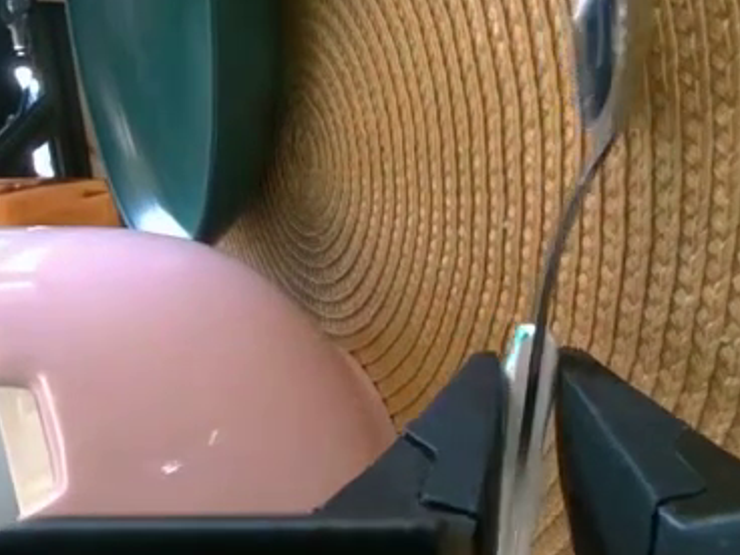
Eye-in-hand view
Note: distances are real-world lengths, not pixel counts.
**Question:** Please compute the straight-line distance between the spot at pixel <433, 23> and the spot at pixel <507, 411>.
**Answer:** 3.2 inches

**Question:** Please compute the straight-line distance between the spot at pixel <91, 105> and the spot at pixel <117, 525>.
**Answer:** 11.9 inches

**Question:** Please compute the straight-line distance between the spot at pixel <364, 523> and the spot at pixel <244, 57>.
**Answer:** 6.6 inches

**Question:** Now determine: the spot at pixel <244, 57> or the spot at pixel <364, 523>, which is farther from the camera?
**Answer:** the spot at pixel <244, 57>

